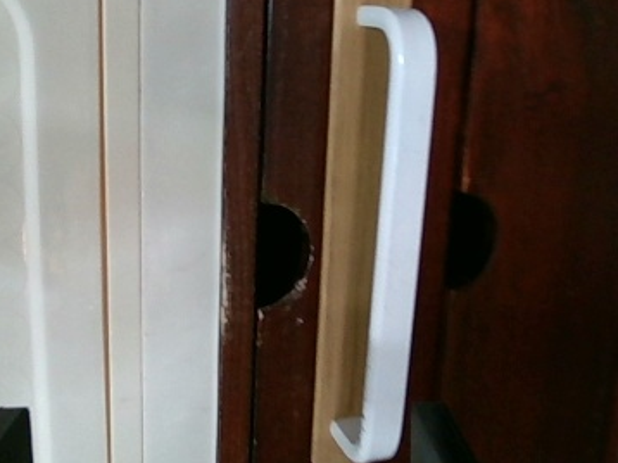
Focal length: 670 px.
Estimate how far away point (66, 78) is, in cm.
20.9
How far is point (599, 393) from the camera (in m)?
0.316
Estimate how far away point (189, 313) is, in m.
0.243
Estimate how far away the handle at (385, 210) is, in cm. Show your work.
True span ~ 16.4 cm
Opposite edges: (369, 462), (399, 9)
Span in pixels = sqrt((399 - 369)**2 + (462 - 9)**2) = 454 px
Depth = focal length * true span / span in pixels = 670 * 16.4 / 454 = 24.2 cm
